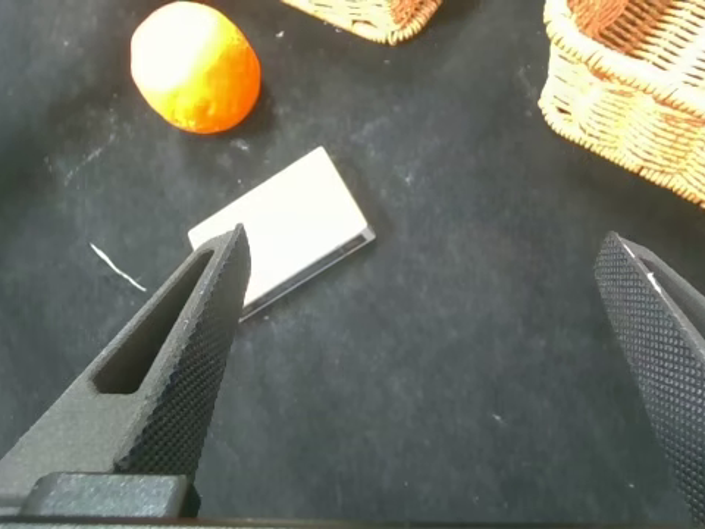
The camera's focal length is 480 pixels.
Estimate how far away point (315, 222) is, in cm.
26.8
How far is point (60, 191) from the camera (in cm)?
35.0
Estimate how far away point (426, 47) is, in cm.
30.3
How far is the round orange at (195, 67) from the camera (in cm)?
28.8
